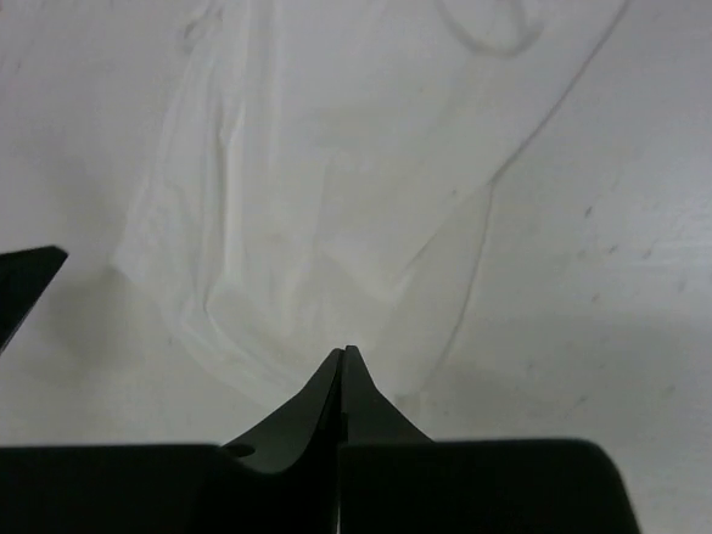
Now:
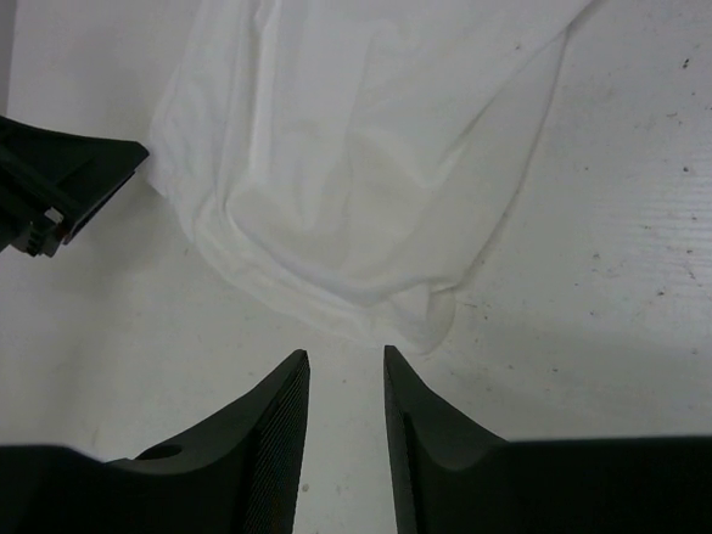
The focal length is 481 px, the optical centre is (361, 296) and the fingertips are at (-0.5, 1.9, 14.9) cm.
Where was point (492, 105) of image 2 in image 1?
[436, 237]
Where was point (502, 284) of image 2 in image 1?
[458, 386]
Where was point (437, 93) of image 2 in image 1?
[390, 221]
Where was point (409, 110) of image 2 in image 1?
[367, 232]
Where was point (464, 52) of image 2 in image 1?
[410, 190]
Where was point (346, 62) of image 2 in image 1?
[308, 184]
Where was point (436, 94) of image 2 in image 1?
[389, 222]
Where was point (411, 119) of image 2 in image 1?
[370, 241]
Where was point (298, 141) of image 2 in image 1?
[270, 251]
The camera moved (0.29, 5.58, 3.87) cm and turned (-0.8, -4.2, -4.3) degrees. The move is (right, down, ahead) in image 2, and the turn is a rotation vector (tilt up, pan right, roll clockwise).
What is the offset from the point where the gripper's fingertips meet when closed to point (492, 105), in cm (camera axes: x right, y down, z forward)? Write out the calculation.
In image 1: (436, 237)
Lens distortion: small
Corrected for the turn = (436, 237) rotated by (0.8, 4.2, 4.3) degrees = (477, 236)
Parallax in y = 236 - 105 = 131 px
Pixels from centre = 236 - 296 = -60 px
Depth = (focal length * move down - pixels from centre * move ahead) / parallax = (481 * 5.58 - (-60) * 3.87) / 131 = (2683.98 - (-232.2)) / 131 = 2916.18 / 131 = 22.3 cm
Right of the camera = (x - centre x) * depth / focal length = (492 - 361) * 22.3 / 481 = 6.1 cm
Down from the camera = (y - centre y) * depth / focal length = (105 - 296) * 22.3 / 481 = -8.9 cm
Offset = (right, down, depth) - fingertips = (6.1, -8.9, 22.3) - (-0.5, 1.9, 14.9) = (6.6, -10.8, 7.4) cm
Is that point where the fingertips would close? no
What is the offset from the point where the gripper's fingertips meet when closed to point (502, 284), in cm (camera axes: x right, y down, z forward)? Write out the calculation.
In image 1: (458, 386)
Lens distortion: small
Corrected for the turn = (458, 386) rotated by (0.8, 4.2, 4.3) degrees = (488, 389)
Parallax in y = 389 - 284 = 105 px
Pixels from centre = 389 - 296 = 93 px
Depth = (focal length * move down - pixels from centre * move ahead) / parallax = (481 * 5.58 - 93 * 3.87) / 105 = (2683.98 - 359.91) / 105 = 2324.07 / 105 = 22.1 cm
Right of the camera = (x - centre x) * depth / focal length = (502 - 361) * 22.1 / 481 = 6.5 cm
Down from the camera = (y - centre y) * depth / focal length = (284 - 296) * 22.1 / 481 = -0.6 cm
Offset = (right, down, depth) - fingertips = (6.5, -0.6, 22.1) - (-0.5, 1.9, 14.9) = (7.0, -2.5, 7.2) cm
Is that point where the fingertips would close? no
